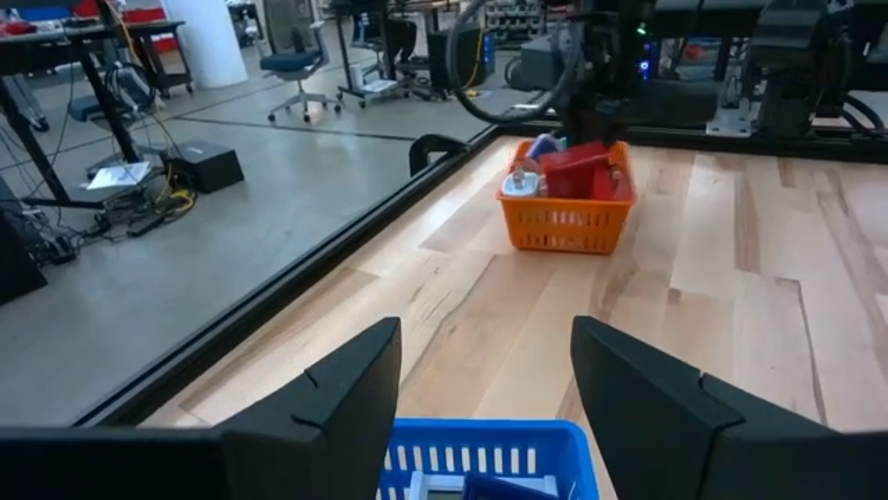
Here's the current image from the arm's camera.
Is the blue basket @ (x=537, y=449) rightward of where the gripper currently is? Answer yes or no. Answer: Yes.
Is the orange basket @ (x=552, y=224) rightward of where the gripper currently is? Answer yes or no. Answer: Yes.
what depth is the blue basket @ (x=537, y=449) at
Give it in centimetres. Round it. Digits only. Answer: 19
Can you tell how far the orange basket @ (x=552, y=224) is from the camera, in centimetres? Round it. Digits only. Answer: 38
Is it an upward or downward move in the gripper's image to point at the blue basket @ (x=537, y=449)? Answer: down
